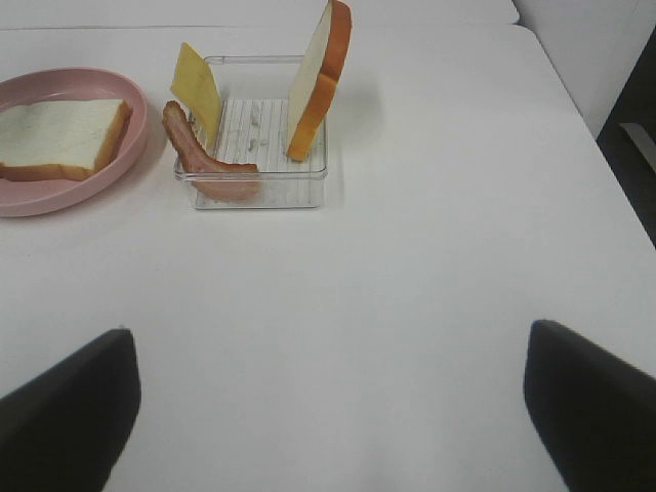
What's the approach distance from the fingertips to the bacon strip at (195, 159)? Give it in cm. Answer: 34.7 cm
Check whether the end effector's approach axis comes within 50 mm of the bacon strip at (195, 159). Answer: no
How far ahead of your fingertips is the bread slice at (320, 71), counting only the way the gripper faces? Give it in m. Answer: 0.356 m
